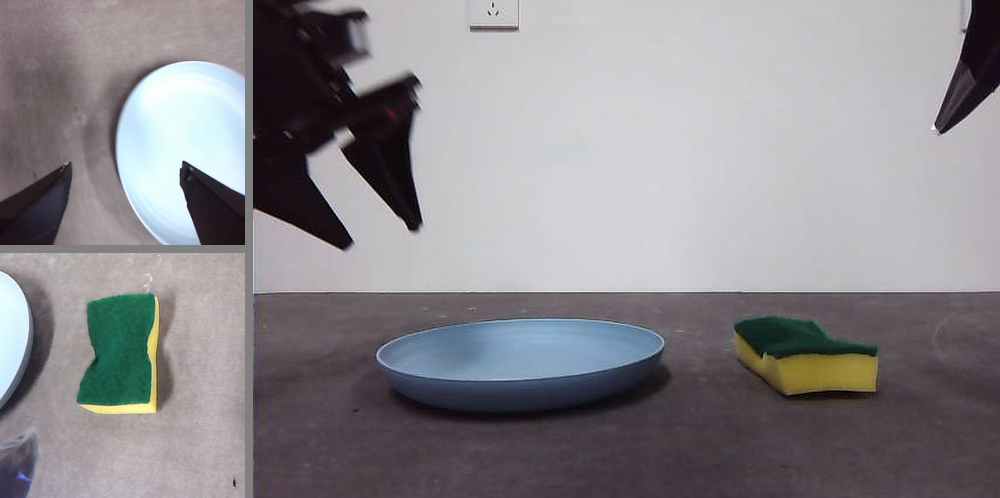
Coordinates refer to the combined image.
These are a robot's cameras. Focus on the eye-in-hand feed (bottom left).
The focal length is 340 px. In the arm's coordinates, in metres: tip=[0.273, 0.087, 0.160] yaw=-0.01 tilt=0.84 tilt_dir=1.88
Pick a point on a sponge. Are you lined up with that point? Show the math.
Sponge: pixel (119, 353)
Spot straight below the gripper: (207, 482)
Error right in the image ≈ -0.061 m
Error up in the image ≈ 0.100 m
Image right, in the arm's axes = (cos(yaw), sin(yaw)) = (cos(-0.01), sin(-0.01)) = (1.000, -0.010)
Image up, in the arm's axes = (-sin(yaw), cos(yaw)) = (0.010, 1.000)
Move = error right × image right + error up × image up = -0.061 × (1.000, -0.010) + 0.100 × (0.010, 1.000) = (-0.060, 0.101) m
Target = tip + move = (0.273, 0.087) + (-0.060, 0.101) = (0.213, 0.188) m
Distance to move = √((-0.060)² + 0.101²) = 0.117 m
Lined up (within 0.02 m)? 0.117 ≥ 0.02, so no
